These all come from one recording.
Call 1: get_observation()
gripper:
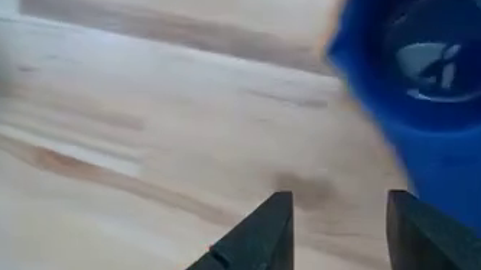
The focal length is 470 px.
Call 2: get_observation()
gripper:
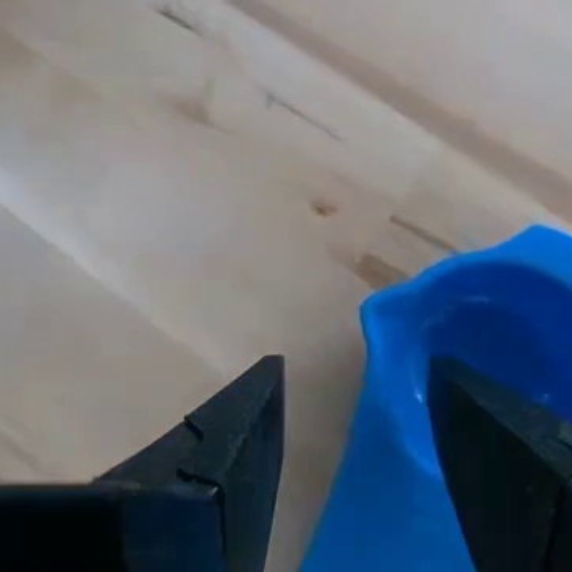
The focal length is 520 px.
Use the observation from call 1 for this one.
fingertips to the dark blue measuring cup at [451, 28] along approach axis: 0.114 m
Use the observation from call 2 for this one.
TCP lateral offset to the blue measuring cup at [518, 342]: right 0.041 m
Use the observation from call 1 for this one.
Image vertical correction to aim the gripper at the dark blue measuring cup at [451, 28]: up
